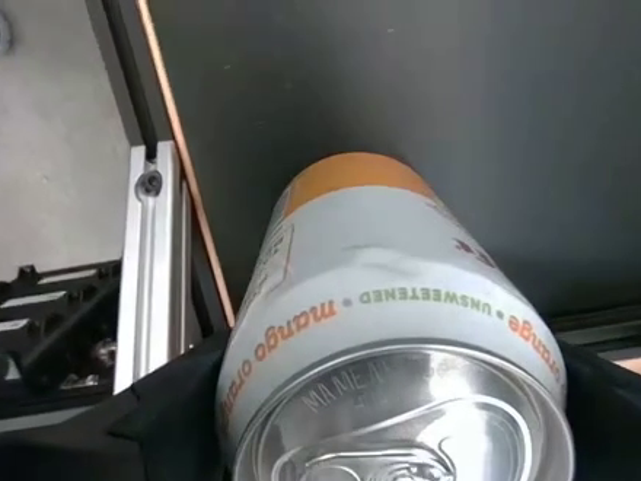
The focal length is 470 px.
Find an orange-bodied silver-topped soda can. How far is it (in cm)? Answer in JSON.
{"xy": [394, 365], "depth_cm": 6.9}
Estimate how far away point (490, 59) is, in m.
0.184
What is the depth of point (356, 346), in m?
0.068
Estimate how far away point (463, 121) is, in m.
0.192
